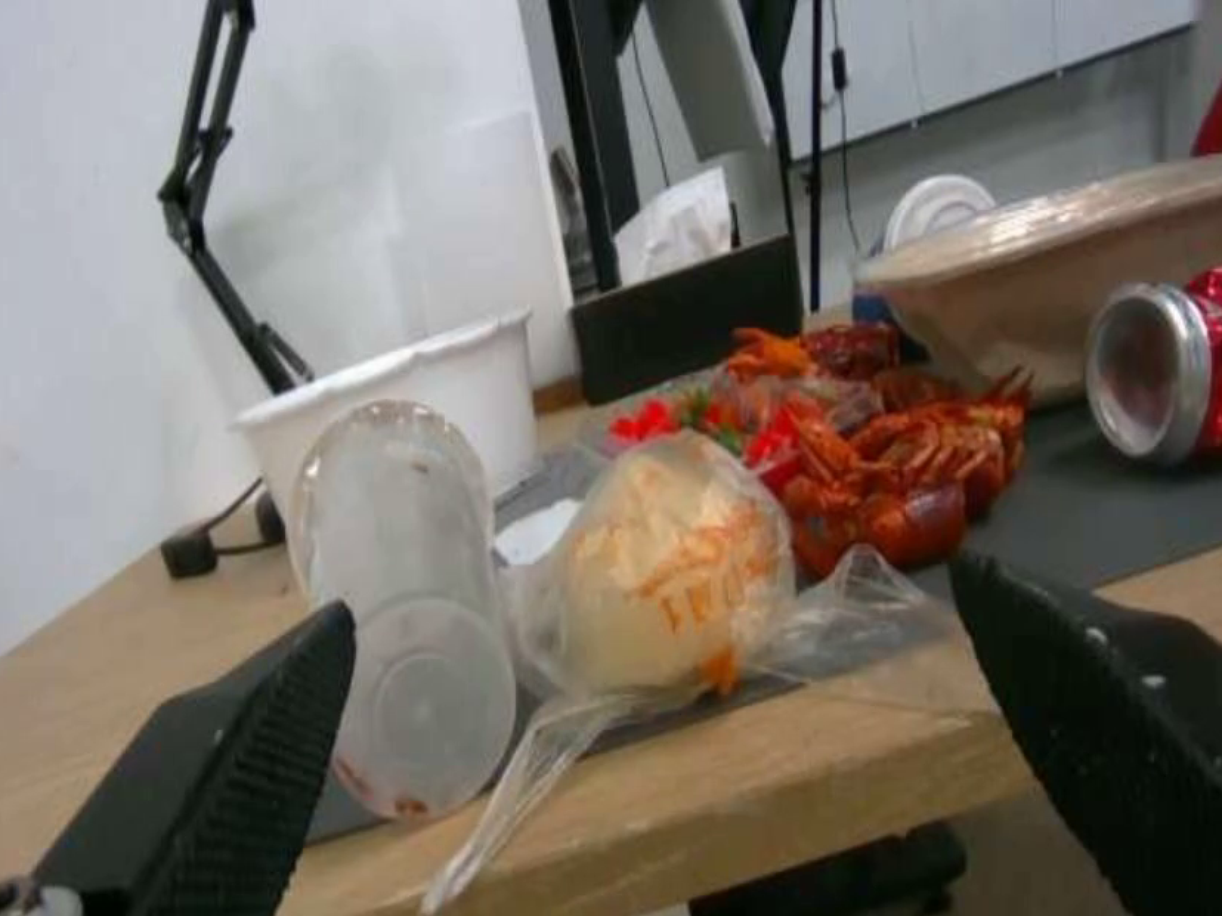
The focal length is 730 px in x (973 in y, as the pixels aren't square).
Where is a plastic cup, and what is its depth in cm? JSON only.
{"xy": [392, 511], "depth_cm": 24.5}
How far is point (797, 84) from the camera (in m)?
2.391
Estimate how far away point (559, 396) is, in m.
0.776
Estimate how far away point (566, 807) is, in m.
0.206
